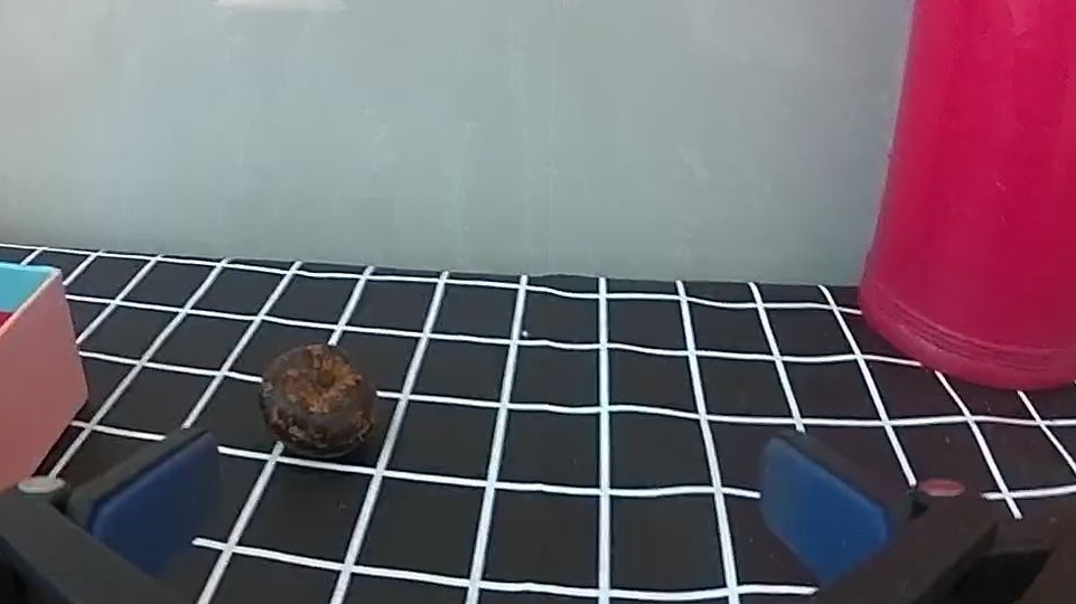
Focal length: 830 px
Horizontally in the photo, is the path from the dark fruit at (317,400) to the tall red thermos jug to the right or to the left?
right
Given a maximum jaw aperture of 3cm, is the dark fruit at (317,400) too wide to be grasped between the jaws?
yes
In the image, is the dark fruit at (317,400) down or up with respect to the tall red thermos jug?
down
